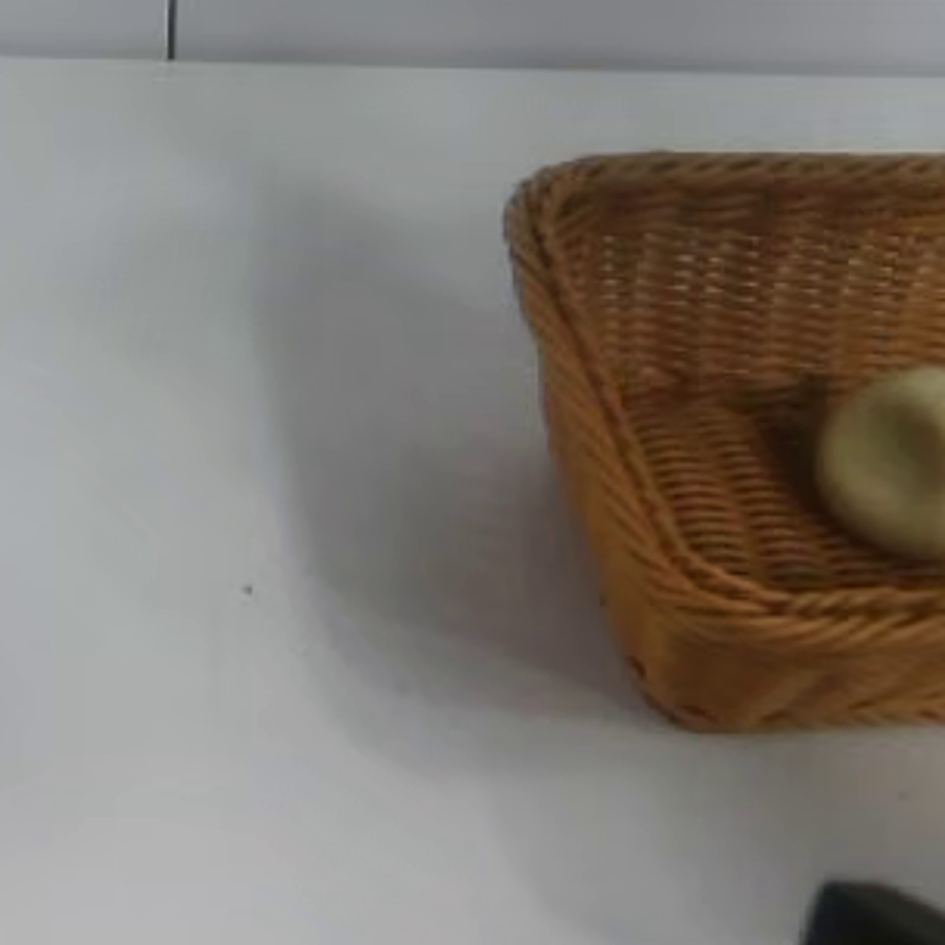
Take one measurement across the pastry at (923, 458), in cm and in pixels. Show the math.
True size ≈ 5.9 cm
Edge pixels: (923, 368), (923, 557)
Size in pixels = 557 - 368 = 189 px
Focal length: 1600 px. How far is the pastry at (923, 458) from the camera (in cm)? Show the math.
Distance from the camera = focal length * true size / size in pixels = 1600 * 5.9 / 189 = 49.9 cm
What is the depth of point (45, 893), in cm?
41.1
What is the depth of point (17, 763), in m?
0.439
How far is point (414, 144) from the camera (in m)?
0.657
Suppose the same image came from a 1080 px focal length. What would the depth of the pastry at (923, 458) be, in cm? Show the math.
Distance from the camera = focal length * true size / size in pixels = 1080 * 5.9 / 189 = 33.7 cm
